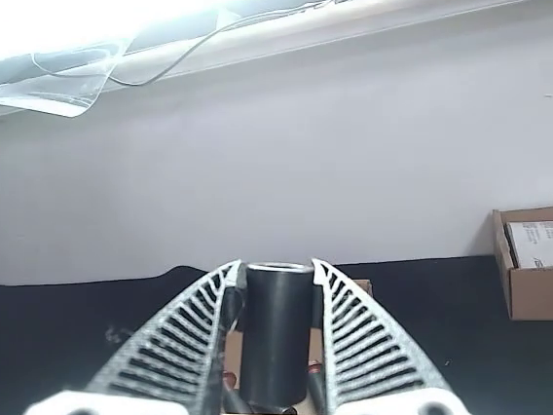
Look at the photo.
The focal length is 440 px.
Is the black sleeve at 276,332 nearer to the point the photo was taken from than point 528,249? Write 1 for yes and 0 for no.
1
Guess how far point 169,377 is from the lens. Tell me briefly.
The depth is 9.0 centimetres.
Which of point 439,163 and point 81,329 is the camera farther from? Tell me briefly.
Point 81,329 is the farther one.
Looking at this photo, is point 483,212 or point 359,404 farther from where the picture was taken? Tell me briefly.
It would be point 483,212.
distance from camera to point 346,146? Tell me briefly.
I'd estimate 47.4 centimetres.
